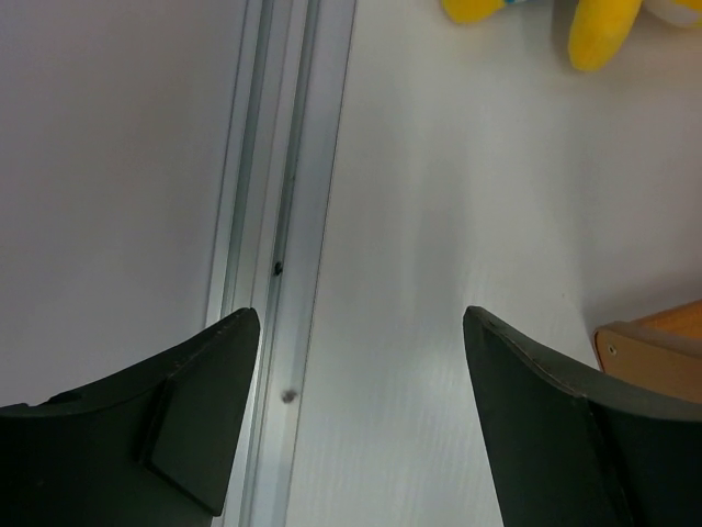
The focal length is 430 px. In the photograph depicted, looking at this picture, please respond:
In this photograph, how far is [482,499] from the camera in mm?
233

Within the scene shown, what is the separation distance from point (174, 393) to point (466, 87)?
0.701 ft

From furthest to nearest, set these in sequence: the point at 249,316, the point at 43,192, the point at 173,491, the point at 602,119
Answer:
the point at 43,192 > the point at 602,119 > the point at 249,316 > the point at 173,491

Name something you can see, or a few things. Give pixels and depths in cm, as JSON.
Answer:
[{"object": "aluminium rail", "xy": [273, 220], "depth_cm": 25.7}]

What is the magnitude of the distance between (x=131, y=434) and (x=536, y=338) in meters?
0.210

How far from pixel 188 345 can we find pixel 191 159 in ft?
0.545

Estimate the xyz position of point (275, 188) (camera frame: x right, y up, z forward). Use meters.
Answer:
(-0.048, 0.045, 0.257)

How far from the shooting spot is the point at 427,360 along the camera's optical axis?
235 mm

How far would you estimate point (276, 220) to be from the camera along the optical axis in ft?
0.842

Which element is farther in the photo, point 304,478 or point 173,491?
point 304,478

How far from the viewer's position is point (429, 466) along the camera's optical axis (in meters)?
0.236

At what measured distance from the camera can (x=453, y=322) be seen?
0.767 feet

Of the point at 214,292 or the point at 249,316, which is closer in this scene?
the point at 249,316

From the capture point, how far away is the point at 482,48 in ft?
0.759

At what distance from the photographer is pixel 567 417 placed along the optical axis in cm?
7.2

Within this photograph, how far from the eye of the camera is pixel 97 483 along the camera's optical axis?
6.4 cm

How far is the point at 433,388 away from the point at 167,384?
177mm

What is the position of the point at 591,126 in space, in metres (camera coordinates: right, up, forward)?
(0.126, 0.073, 0.227)
